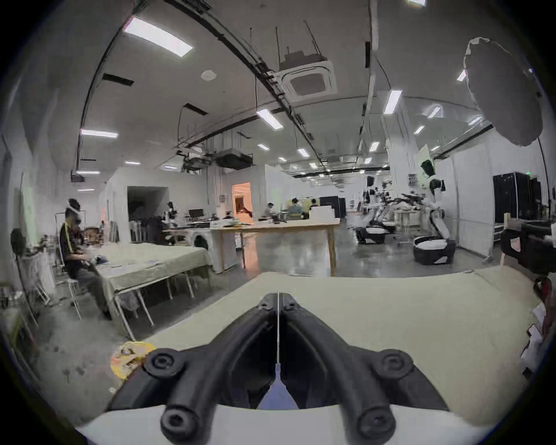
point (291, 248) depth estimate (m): 4.19
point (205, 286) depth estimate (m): 1.97
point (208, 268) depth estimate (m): 1.78
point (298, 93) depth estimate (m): 2.63
